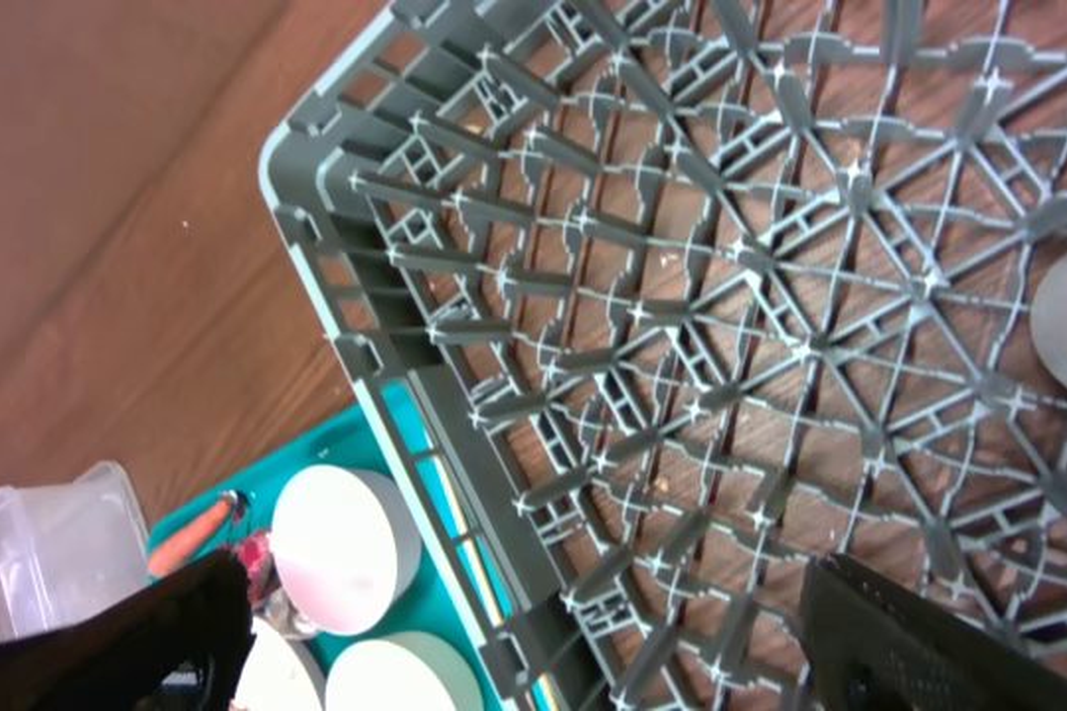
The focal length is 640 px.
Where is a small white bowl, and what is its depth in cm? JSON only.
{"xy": [344, 542], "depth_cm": 46.7}
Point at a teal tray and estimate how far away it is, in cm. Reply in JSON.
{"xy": [340, 445], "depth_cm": 51.4}
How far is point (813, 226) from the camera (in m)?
0.33
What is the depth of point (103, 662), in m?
0.06
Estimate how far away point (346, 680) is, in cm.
45.7
